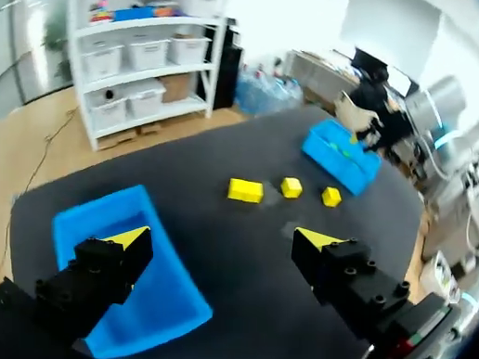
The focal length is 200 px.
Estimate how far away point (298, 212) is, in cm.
38.7
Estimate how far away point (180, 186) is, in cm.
39.3
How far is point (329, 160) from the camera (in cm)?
48.3
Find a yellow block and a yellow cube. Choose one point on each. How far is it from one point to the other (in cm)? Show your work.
Yellow block: at (330, 196), depth ≈ 39.4 cm
Yellow cube: at (244, 191), depth ≈ 37.6 cm
Offset in the image plane ≈ 20.8 cm
Depth offset = 39.4 - 37.6 = 1.8 cm
Total distance = √(offset in the image plane² + depth offset²) = √(20.8² + 1.8²) = 20.9 cm
